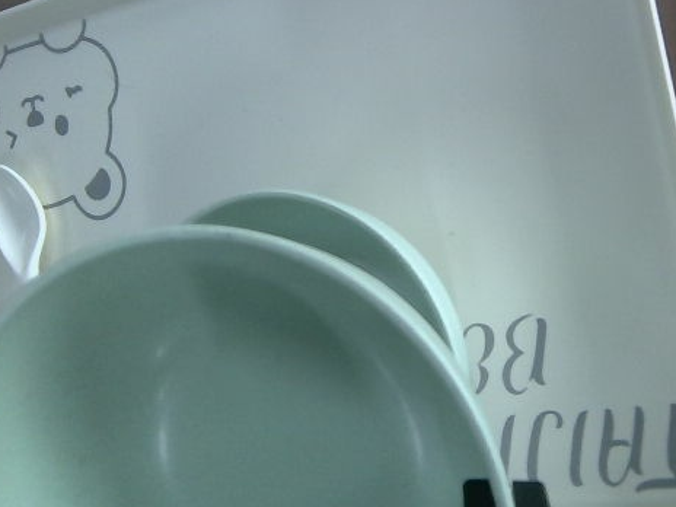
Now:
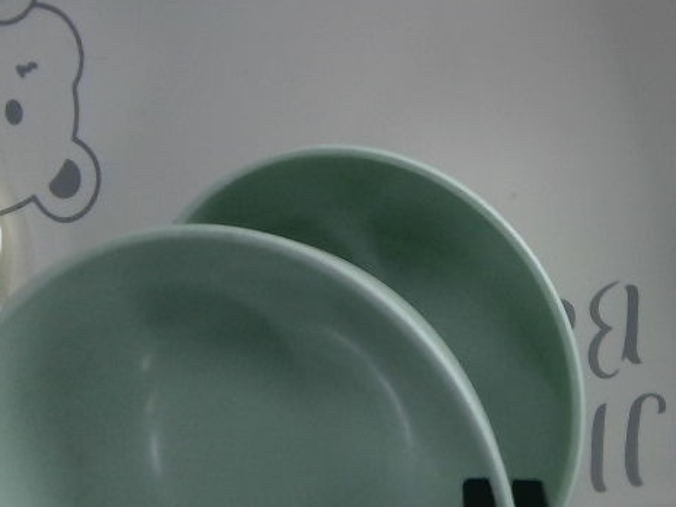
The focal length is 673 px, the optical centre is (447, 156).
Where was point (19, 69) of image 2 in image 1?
[68, 90]
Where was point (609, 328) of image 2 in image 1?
[521, 353]
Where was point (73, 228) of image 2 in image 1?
[103, 224]
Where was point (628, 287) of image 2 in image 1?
[538, 320]
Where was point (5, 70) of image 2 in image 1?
[56, 90]
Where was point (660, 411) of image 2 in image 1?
[558, 427]
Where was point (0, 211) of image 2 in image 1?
[46, 206]
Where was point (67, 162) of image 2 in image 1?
[101, 170]
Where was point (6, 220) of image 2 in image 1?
[50, 213]
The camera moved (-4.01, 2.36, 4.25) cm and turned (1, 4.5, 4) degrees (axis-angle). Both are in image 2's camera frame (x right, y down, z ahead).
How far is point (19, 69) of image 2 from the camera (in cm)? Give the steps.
In image 1: (68, 90)
Lens distortion: small
Corrected for the turn = (68, 90) rotated by (-1, -4.5, -4) degrees = (-8, 129)
Disparity in y = 129 - 69 = 60 px
Pixels from centre = 129 - 156 = -27 px
Depth = (focal length * move down - pixels from centre * move ahead) / disparity = (673 * 2.36 - (-27) * 4.25) / 60 = (1588.28 - (-114.75)) / 60 = 1703.03 / 60 = 28.4 cm
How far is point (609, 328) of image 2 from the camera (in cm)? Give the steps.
In image 1: (521, 353)
Lens distortion: small
Corrected for the turn = (521, 353) rotated by (-1, -4.5, -4) degrees = (482, 361)
Disparity in x = 482 - 609 = -127 px
Pixels from centre = 482 - 447 = 35 px
Depth = (focal length * move right - pixels from centre * move ahead) / disparity = (673 * (-4.01) - 35 * 4.25) / (-127) = (-2698.73 - 148.75) / (-127) = -2847.48 / (-127) = 22.4 cm
